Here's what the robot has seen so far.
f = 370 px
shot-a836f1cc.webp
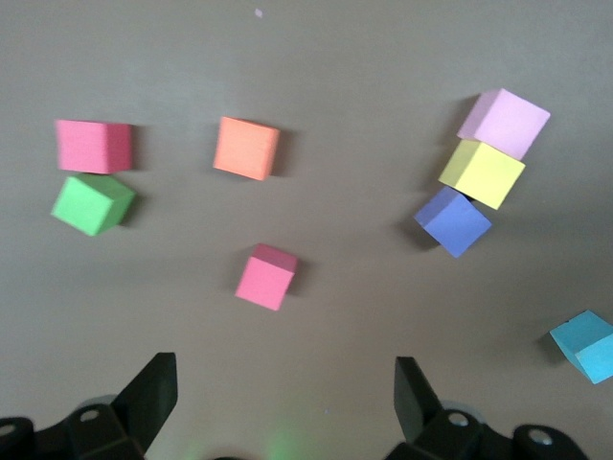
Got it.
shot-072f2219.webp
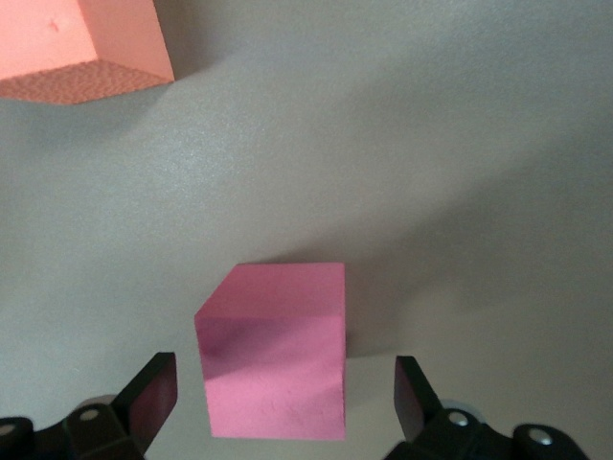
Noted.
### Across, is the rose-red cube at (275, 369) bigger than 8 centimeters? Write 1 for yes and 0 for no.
0

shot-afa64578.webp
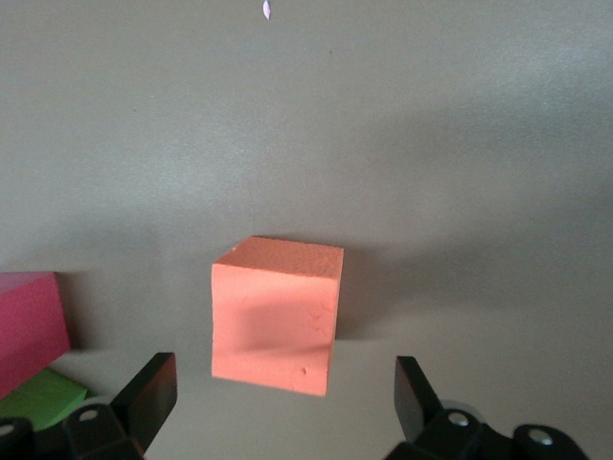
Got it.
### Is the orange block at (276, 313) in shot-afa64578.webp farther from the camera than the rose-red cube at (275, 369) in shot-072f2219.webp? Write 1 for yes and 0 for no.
1

